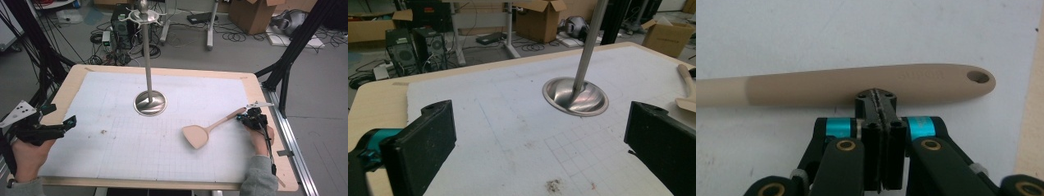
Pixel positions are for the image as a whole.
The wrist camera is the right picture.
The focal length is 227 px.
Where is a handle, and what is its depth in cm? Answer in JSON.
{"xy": [838, 88], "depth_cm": 9.4}
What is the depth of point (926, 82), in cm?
9.7
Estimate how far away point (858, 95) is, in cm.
9.2
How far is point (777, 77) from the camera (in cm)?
9.6
